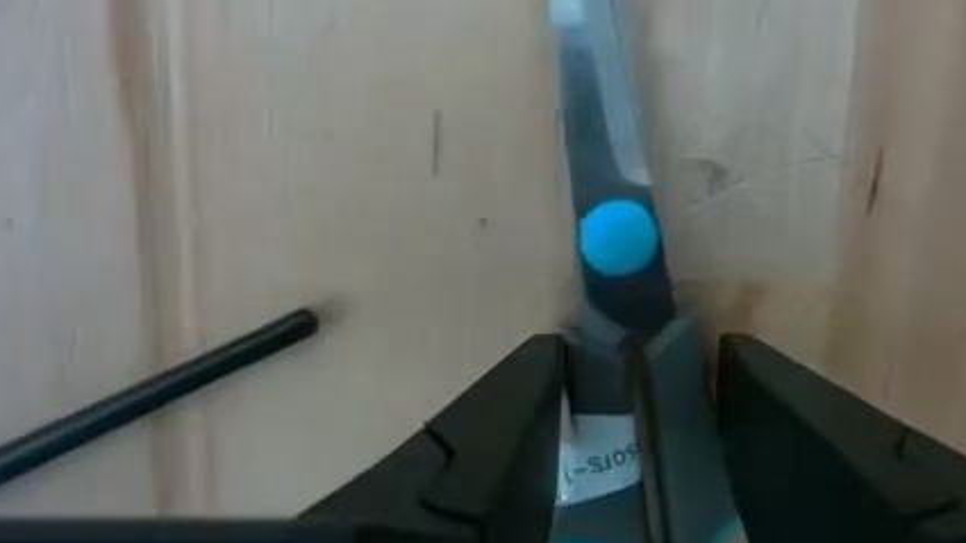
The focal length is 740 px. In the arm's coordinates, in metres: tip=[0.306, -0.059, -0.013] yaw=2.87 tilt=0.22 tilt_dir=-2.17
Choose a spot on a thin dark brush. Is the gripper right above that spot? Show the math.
Thin dark brush: at (71, 428)
Going straight down, the gripper lands at: (644, 363)
Gap right in the picture ≈ -0.083 m
Gap up in the picture ≈ -0.008 m
Picture right, in the arm's axes = (cos(yaw), sin(yaw)) = (cos(2.87), sin(2.87)) = (-0.963, 0.268)
Picture up, in the arm's axes = (-sin(yaw), cos(yaw)) = (-0.268, -0.963)
Move = gap right × picture right + gap up × picture up = -0.083 × (-0.963, 0.268) + (-0.008) × (-0.268, -0.963) = (0.082, -0.015) m
Target = tip + move = (0.306, -0.059) + (0.082, -0.015) = (0.388, -0.074) m
Distance to move = √(0.082² + (-0.015)²) = 0.083 m
Lined up (within 0.02 m)? 0.083 ≥ 0.02, so no
